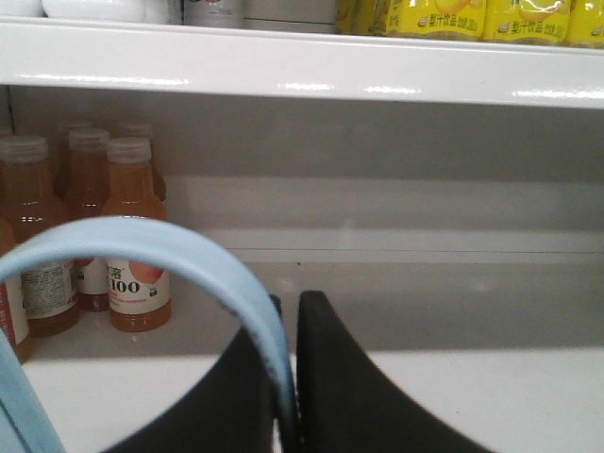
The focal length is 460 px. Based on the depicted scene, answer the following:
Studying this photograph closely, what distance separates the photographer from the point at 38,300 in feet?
1.496

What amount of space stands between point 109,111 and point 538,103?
48.3 centimetres

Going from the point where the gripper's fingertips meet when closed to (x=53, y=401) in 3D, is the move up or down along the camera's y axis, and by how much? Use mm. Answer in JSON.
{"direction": "down", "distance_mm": 129}

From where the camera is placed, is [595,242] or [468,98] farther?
[595,242]

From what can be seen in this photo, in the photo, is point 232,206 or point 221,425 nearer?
point 221,425

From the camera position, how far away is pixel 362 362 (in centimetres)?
8.4

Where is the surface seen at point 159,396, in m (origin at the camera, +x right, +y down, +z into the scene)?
(-0.110, 0.161, 0.400)

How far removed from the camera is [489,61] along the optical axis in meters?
0.245

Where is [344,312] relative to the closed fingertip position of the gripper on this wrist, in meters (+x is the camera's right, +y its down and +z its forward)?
(0.065, 0.092, 0.420)

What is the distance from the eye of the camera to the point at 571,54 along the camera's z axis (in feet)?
0.806

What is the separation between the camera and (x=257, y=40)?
0.775 feet

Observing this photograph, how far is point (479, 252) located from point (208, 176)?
405 millimetres

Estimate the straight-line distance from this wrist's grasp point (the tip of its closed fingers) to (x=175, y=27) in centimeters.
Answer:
17.4

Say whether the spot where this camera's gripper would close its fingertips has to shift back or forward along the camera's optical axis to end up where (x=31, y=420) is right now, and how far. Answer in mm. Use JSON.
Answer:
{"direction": "forward", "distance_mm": 20}

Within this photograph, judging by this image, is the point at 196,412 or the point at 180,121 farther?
the point at 180,121

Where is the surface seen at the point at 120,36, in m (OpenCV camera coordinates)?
(-0.083, -0.085, 0.233)

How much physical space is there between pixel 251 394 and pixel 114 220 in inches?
2.07

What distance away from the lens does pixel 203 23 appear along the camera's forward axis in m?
0.488

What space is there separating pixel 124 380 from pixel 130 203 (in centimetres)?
16.4

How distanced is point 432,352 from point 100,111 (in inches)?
18.55

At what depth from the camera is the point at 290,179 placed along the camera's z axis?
62.3 centimetres

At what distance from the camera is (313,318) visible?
0.099m

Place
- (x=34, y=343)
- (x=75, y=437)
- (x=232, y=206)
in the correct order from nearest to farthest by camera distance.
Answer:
(x=75, y=437) < (x=34, y=343) < (x=232, y=206)

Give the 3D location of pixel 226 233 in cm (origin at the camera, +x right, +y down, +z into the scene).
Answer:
(-8.5, 3.6, 64.5)

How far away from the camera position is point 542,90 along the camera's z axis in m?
0.249

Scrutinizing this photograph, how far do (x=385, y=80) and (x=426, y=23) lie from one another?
0.365ft

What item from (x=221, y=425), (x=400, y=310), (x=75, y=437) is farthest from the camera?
(x=400, y=310)
